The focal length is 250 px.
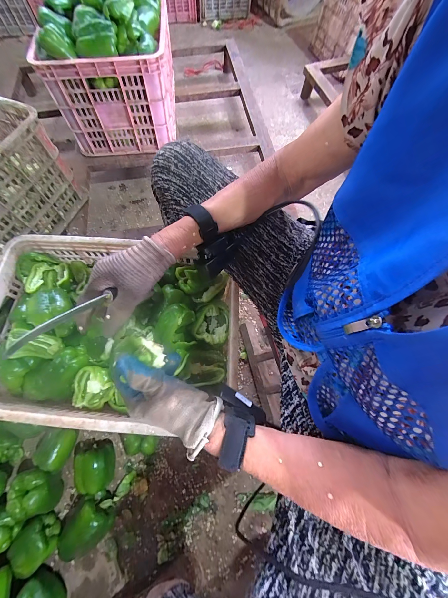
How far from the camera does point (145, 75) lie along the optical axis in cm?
57.8

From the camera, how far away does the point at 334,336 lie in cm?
23.4

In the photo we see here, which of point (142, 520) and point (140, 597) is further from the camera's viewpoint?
point (142, 520)

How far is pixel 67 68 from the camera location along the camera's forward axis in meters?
0.53

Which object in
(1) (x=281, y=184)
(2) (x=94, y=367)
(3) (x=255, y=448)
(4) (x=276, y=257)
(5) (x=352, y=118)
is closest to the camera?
(5) (x=352, y=118)

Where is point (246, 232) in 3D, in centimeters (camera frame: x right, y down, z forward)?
(3.3, -10.9, 37.8)

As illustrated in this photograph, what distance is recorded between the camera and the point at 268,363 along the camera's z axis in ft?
2.44

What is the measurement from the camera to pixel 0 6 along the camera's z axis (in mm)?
950

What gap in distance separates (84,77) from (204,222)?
639 mm

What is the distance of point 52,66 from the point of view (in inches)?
20.34

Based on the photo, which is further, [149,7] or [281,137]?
[281,137]

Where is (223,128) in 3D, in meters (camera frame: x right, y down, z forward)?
(-0.007, -0.773, 1.020)

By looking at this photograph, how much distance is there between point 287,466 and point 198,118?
127.8cm

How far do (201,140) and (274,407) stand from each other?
1046mm

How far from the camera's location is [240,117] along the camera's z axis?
1.04m

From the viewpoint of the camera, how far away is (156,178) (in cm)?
37.5

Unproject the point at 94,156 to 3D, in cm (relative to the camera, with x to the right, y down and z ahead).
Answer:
(-44.8, -50.4, 76.8)

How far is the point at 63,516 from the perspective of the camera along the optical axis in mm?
611

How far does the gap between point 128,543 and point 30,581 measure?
0.20 m

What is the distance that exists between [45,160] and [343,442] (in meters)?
0.81

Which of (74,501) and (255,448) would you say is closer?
(255,448)

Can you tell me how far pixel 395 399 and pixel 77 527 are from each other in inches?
27.73

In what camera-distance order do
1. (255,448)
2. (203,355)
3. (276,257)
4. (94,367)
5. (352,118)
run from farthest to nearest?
(203,355) → (94,367) → (276,257) → (255,448) → (352,118)
